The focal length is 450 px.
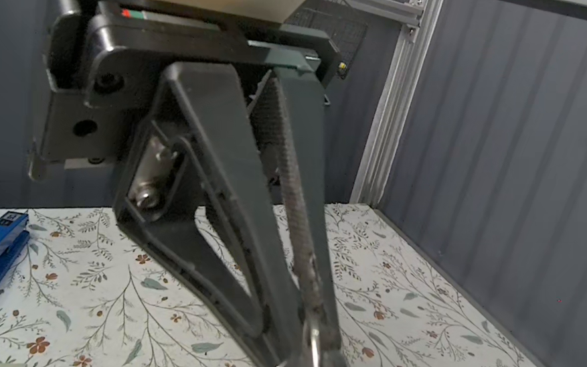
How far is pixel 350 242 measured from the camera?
79.3 centimetres

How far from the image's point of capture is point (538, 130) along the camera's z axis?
653 mm

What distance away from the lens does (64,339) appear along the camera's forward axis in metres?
0.485

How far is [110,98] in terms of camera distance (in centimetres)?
12.7

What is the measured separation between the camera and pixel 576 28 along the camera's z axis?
0.594 m

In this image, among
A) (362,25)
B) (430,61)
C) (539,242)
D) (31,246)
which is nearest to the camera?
(31,246)

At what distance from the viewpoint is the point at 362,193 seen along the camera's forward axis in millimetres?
971

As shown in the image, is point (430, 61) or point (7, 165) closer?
point (7, 165)

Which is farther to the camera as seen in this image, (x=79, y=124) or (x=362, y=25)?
(x=362, y=25)

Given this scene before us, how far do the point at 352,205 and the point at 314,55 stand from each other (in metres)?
0.766

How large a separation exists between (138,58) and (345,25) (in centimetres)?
65.0

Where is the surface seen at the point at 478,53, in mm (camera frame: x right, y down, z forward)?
(320, -212, 739)

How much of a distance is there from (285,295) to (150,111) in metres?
0.063

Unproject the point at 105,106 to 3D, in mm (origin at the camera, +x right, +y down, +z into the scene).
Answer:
(-52, -21, 128)

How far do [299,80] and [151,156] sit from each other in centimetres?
5.2

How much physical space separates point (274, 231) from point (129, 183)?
0.055 metres

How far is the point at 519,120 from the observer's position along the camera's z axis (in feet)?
2.231

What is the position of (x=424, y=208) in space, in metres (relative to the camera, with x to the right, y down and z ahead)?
(0.251, 0.040, 0.862)

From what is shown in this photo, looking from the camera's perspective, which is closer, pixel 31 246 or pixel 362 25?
pixel 31 246

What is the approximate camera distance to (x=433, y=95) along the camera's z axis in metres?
0.835

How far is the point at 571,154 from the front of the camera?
611 millimetres

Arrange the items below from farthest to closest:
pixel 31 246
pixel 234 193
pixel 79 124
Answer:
pixel 31 246, pixel 79 124, pixel 234 193

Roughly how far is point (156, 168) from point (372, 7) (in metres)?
0.707
